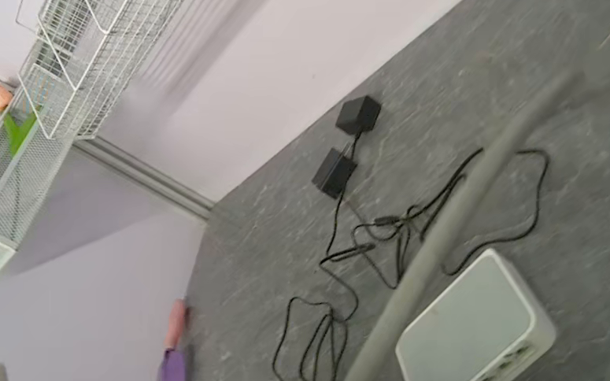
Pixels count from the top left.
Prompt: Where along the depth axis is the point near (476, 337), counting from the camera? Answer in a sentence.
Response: The point near (476, 337) sits 35.7 cm from the camera.

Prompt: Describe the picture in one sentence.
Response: A tilted view of a grey countertop against a pale wall shows two black blocks with tangled black cables, a white box, a long grey bar across the view, and a white wire basket at the upper left.

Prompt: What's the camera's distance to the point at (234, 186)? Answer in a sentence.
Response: The estimated depth of the point at (234, 186) from the camera is 100.5 cm.

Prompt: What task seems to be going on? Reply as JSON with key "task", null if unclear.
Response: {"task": null}

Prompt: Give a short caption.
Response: Cables and white box on grey counter

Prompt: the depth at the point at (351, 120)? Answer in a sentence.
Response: The distance from the camera to the point at (351, 120) is 63.6 cm.

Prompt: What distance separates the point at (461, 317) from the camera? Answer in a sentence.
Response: The point at (461, 317) is at a depth of 37.3 cm.

